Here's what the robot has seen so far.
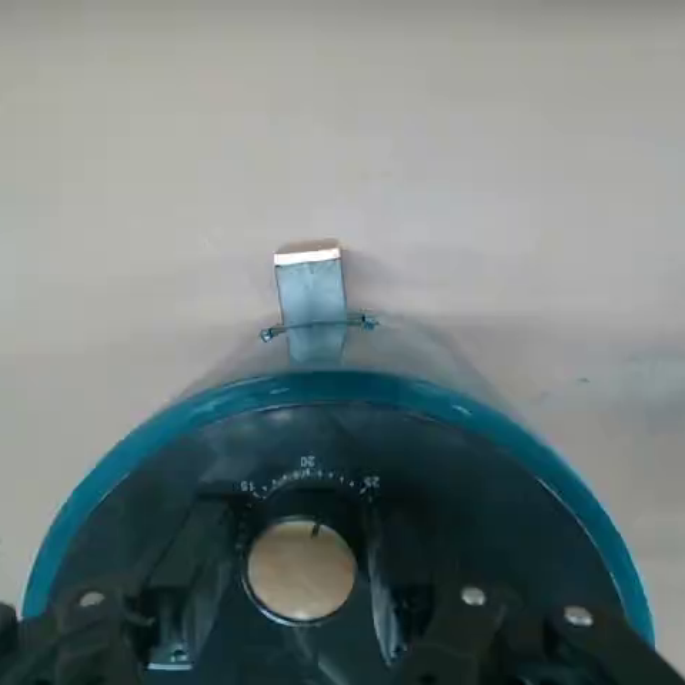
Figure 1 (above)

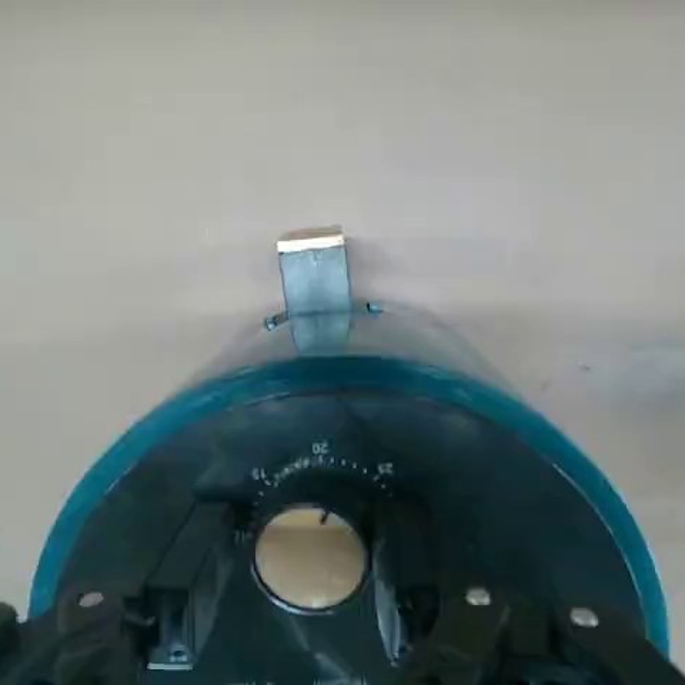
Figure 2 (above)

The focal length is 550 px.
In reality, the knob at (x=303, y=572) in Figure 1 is 1.2 inches wide.
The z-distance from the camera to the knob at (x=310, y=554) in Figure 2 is 5.8 inches.
